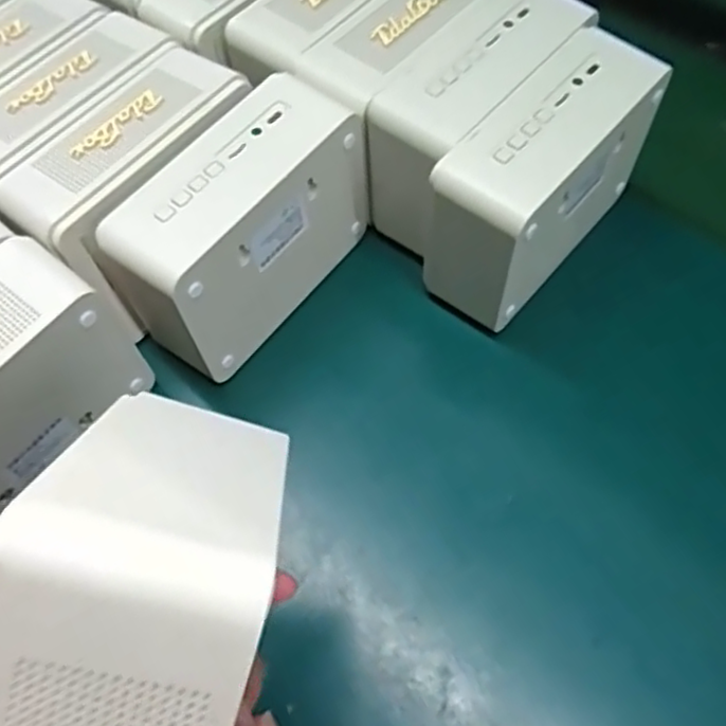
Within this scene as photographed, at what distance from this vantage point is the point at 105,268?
1.200 feet

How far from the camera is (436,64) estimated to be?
36.6cm

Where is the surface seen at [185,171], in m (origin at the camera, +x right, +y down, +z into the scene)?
(-0.086, -0.093, 0.341)

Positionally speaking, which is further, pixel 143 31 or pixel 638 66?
pixel 143 31

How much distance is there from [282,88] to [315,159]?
4.8cm

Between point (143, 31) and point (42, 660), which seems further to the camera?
point (143, 31)

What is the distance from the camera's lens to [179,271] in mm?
316

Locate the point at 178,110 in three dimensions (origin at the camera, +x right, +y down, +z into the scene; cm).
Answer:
(-9.6, -13.1, 36.5)

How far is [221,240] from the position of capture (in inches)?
12.78

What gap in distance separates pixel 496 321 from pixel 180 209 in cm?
17.8

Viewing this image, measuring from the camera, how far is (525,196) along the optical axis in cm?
32.2

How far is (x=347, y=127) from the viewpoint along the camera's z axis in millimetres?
359

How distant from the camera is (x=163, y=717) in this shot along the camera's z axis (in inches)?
5.46

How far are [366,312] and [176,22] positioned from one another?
0.196 metres

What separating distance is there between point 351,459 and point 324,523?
38 millimetres

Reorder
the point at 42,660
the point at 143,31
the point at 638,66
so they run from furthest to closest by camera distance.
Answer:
the point at 143,31, the point at 638,66, the point at 42,660

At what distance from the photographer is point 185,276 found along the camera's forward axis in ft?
1.045

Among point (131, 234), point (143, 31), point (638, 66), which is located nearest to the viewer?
point (131, 234)

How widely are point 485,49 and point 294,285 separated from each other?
163mm

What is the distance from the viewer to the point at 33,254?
32.9 centimetres

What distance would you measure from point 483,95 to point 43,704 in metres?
0.321

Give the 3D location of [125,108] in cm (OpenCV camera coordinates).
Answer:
(-12.3, -13.2, 36.4)

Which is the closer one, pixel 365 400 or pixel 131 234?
pixel 131 234
